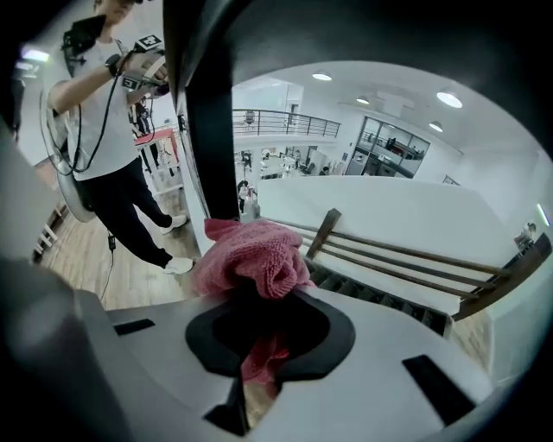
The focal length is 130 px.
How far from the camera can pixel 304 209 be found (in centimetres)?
233.1

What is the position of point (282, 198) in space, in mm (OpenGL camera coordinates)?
(179, 401, -2803)

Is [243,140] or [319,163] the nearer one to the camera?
[243,140]

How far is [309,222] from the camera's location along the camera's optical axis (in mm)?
2319

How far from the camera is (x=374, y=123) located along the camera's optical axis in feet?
16.639

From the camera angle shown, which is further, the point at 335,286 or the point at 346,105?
the point at 346,105

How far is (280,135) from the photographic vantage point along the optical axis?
4649 mm

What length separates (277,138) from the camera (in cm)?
463.7

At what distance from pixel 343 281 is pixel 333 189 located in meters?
1.391

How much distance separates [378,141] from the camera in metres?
5.309

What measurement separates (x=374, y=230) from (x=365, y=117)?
7841mm

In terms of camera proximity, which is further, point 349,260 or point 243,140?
point 243,140

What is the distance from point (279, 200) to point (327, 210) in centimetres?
124.4

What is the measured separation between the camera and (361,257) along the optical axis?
160.5cm

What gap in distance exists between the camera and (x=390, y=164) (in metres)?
5.215

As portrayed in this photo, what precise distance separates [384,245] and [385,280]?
1.727ft

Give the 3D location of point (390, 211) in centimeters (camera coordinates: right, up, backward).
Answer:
(128.4, 6.2, -117.0)

